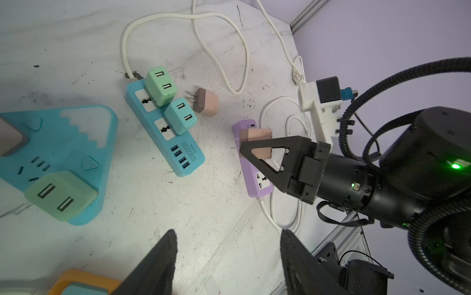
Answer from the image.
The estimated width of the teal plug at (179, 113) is 4.0cm.
